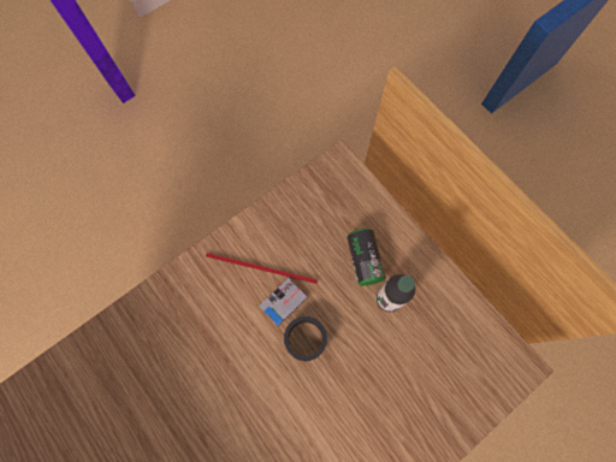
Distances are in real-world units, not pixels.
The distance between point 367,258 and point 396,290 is 5.5 in.
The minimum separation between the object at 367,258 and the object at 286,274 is 3.5 in.
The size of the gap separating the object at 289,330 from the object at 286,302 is 0.7 in.
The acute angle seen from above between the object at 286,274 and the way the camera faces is 76 deg.
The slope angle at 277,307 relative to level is 0 deg.
